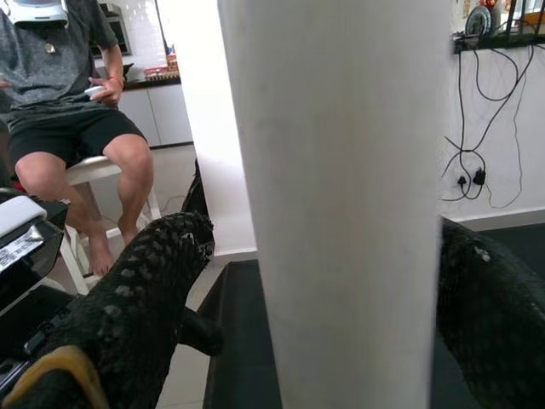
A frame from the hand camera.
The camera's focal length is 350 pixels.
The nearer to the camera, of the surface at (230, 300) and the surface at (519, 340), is the surface at (519, 340).
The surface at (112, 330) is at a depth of 61 mm.
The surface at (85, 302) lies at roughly 63 mm from the camera.
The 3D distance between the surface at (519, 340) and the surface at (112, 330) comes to 72 mm.
